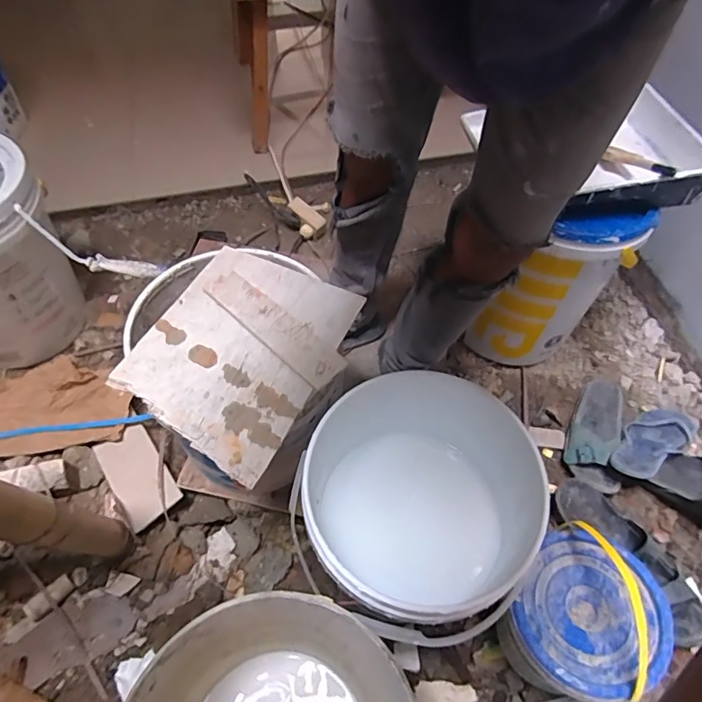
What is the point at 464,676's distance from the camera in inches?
31.63

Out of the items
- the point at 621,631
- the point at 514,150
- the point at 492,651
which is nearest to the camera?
the point at 514,150

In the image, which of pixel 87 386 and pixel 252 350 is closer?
pixel 252 350

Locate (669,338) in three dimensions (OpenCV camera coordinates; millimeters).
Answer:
(721, -27, 1160)

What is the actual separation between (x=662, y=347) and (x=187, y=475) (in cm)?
105.1

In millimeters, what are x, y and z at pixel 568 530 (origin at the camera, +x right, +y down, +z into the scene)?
(314, 260, 740)

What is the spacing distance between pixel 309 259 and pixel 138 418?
22.13 inches

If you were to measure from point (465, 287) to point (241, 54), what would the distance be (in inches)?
36.11

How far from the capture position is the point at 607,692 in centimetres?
63.0

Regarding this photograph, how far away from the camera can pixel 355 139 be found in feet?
2.241

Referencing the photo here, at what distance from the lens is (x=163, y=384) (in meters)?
0.653

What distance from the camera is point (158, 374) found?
2.165ft

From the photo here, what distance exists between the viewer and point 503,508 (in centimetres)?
72.9

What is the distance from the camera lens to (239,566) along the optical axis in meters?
0.913

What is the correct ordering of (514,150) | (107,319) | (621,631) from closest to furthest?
(514,150), (621,631), (107,319)

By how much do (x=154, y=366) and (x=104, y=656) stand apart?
516 mm

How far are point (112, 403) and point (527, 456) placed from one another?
0.774 metres

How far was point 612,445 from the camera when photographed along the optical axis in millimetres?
981

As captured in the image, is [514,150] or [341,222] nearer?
[514,150]

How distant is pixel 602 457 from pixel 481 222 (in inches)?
23.24

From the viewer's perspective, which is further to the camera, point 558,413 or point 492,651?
point 558,413

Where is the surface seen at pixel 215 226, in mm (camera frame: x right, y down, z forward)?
(-352, -323, 1332)

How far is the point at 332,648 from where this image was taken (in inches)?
26.24
